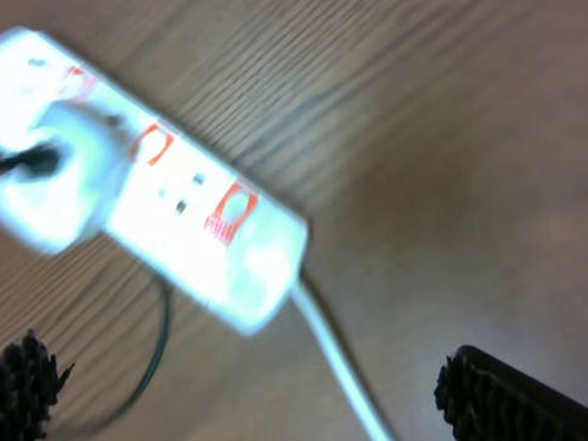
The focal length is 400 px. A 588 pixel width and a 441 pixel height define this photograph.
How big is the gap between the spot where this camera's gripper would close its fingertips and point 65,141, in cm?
13.9

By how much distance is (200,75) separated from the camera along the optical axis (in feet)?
0.717

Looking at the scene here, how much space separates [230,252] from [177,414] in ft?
0.432

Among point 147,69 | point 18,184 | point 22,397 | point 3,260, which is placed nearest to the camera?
point 22,397

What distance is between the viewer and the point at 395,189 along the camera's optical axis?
0.722 ft

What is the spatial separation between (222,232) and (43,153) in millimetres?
91

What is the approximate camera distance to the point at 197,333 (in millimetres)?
246

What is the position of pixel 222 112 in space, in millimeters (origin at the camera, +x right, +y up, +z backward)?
(-41, 61, -221)

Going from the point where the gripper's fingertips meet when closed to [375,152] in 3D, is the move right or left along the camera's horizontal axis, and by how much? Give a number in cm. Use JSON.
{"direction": "right", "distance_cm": 5.2}

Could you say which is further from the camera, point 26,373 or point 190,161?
point 190,161

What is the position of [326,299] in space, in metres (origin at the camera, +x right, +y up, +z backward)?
(0.018, -0.046, -0.234)

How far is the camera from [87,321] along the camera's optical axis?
0.253 m

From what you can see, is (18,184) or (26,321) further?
(26,321)

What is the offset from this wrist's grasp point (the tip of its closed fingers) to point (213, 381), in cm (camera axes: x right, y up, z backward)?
(-4.3, -6.9, -15.7)

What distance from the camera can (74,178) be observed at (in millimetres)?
174

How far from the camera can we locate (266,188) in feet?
0.743

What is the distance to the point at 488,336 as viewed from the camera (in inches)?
9.04

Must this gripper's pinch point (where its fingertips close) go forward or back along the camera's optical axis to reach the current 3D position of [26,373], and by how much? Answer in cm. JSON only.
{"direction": "back", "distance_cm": 1.8}

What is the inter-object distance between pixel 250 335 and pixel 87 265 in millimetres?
114

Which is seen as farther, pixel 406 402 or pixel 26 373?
pixel 406 402

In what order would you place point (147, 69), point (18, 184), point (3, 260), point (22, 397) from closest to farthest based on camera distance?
1. point (22, 397)
2. point (18, 184)
3. point (147, 69)
4. point (3, 260)

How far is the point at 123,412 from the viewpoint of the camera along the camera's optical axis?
263 mm

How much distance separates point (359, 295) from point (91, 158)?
0.523ft

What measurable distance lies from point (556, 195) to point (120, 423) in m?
0.300

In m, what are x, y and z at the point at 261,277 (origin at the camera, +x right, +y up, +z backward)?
(-0.017, -0.030, -0.208)

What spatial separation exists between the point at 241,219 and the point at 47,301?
0.522 ft

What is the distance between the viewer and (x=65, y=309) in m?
0.253
